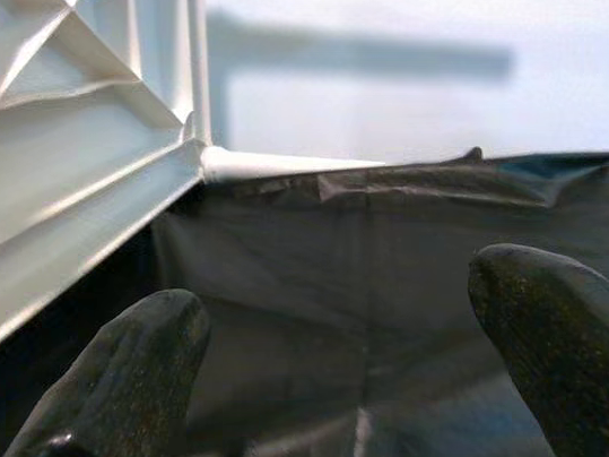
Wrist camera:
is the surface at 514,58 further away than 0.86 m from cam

no

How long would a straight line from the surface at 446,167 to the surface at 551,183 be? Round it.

0.10 m

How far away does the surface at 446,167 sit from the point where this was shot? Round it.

0.46 m

